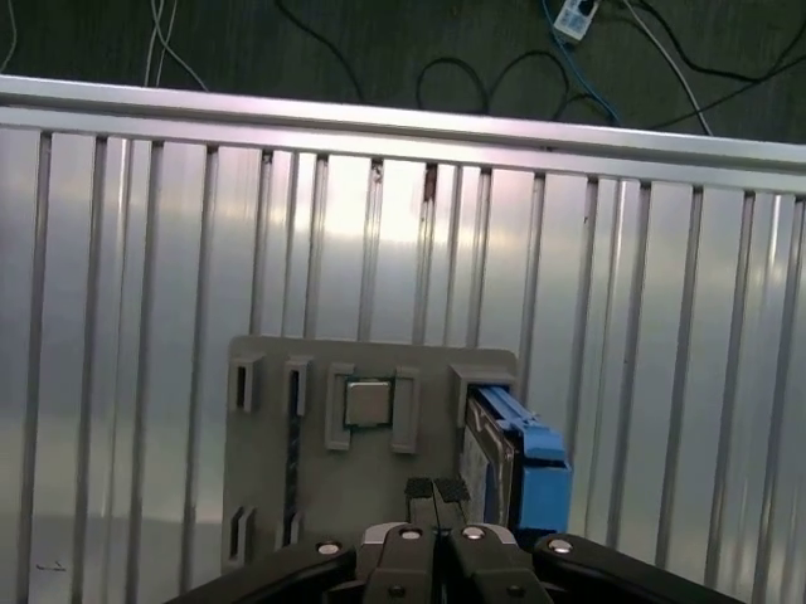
Before the grasp: does the small square silver processor chip fit within a 7 centimeters grip aperture? (Y/N)
Y
At what distance from the camera does the small square silver processor chip appear? Answer in a sentence.
The small square silver processor chip sits about 35.3 centimeters away.
